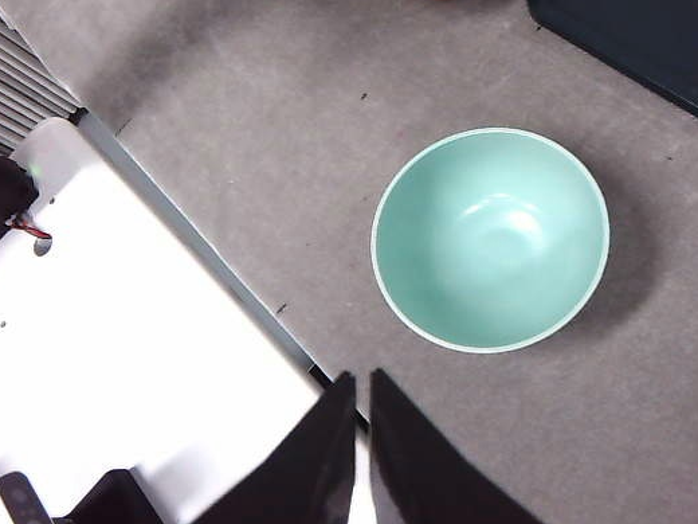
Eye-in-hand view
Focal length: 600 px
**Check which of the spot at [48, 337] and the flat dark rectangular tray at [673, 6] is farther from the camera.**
The spot at [48, 337]

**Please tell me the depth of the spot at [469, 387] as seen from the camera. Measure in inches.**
13.6 inches

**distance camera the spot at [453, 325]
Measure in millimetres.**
327 millimetres

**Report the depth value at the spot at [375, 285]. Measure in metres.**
0.381 metres

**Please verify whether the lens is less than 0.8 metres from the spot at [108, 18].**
Yes

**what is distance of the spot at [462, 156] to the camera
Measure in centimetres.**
34.0 centimetres

